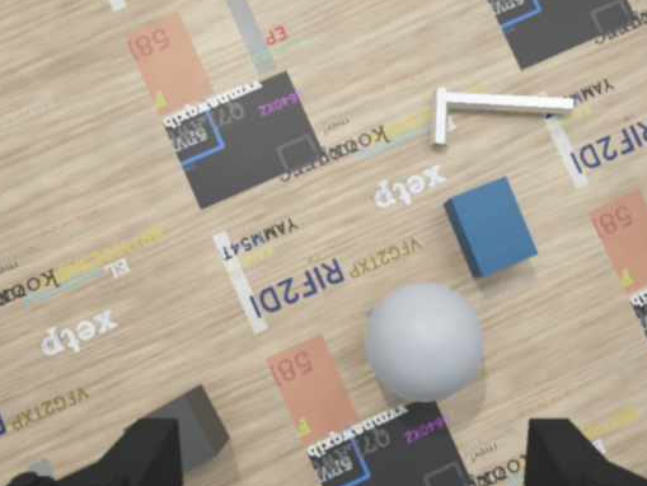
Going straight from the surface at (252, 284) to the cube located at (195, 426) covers 81 millimeters.
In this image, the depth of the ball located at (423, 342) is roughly 246 millimeters.
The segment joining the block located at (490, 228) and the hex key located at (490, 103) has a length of 74 millimeters.
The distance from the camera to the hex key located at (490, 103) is 307 millimeters.
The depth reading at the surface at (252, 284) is 310 millimeters.
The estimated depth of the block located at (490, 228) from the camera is 287 millimeters.
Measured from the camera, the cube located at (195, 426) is 270 millimeters away.
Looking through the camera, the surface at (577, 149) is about 311 millimeters away.
